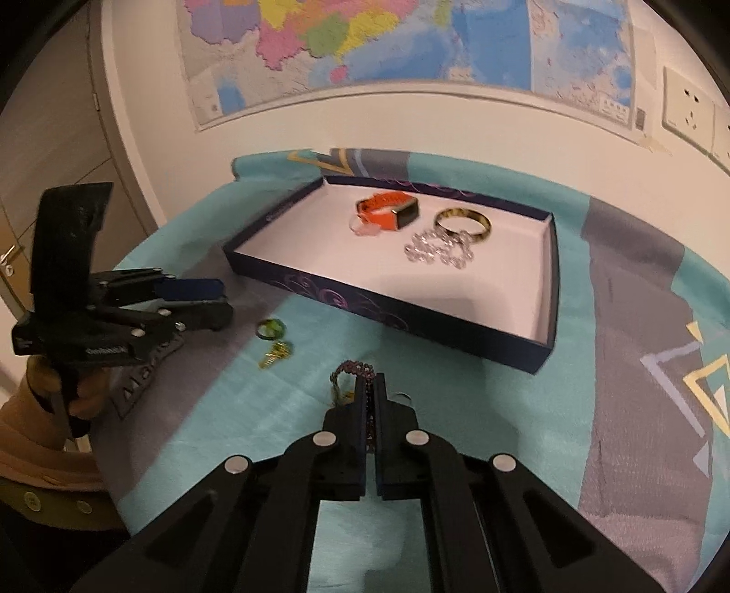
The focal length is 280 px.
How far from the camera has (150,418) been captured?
164mm

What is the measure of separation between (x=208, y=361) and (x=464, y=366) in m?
0.193

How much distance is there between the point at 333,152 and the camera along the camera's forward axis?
15.87 inches

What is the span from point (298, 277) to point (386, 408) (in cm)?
14.7

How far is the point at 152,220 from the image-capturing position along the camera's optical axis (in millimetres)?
1064

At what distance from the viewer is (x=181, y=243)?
34.7 centimetres

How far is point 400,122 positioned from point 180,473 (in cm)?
46.4

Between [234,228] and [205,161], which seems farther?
[205,161]

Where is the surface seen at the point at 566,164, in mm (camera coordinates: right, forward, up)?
(248, 243, 188)

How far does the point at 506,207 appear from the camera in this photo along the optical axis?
0.855ft

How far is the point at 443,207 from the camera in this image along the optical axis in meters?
0.296

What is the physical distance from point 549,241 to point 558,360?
0.436 feet

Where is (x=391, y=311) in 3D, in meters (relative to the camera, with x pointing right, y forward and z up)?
(0.016, 0.186, 0.002)

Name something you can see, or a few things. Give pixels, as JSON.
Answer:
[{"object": "bracelet", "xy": [351, 369]}]

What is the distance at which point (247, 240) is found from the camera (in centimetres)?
27.7

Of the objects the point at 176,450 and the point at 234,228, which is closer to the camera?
the point at 176,450

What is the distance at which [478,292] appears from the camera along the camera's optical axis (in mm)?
212
